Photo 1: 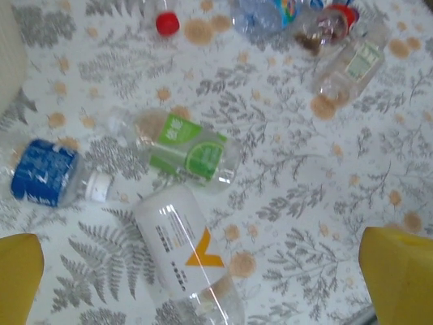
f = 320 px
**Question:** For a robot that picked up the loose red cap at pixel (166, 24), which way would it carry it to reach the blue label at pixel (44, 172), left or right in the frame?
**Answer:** Left

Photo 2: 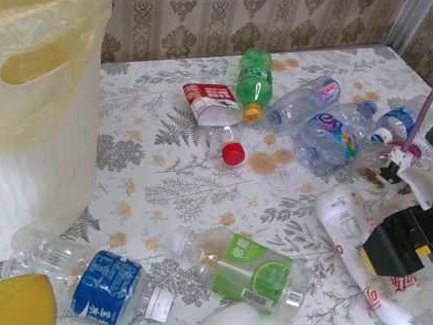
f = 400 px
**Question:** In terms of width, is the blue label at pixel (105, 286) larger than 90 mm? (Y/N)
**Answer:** N

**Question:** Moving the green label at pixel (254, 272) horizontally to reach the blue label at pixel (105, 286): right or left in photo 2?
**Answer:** Left

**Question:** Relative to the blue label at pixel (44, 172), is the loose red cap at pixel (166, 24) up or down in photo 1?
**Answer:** Up

